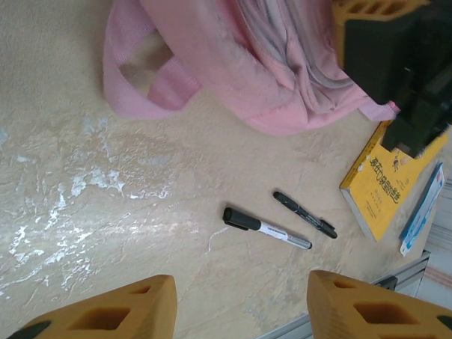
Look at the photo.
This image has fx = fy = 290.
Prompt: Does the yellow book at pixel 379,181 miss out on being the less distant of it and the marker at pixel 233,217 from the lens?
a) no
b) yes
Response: b)

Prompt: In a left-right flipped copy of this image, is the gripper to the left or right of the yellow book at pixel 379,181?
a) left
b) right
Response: b)

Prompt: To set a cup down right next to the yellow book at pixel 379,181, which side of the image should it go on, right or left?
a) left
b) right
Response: b)

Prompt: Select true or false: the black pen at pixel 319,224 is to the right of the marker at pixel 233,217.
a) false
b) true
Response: b)

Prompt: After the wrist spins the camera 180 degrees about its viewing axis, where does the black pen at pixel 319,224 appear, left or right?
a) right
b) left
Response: b)

